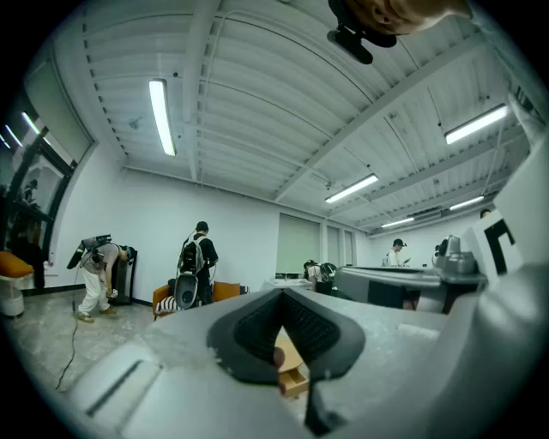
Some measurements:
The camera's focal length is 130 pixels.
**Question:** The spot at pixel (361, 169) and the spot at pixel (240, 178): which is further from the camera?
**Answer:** the spot at pixel (240, 178)

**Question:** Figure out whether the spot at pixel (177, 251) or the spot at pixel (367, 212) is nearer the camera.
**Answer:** the spot at pixel (177, 251)

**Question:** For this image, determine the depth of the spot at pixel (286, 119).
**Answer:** around 1.35 meters

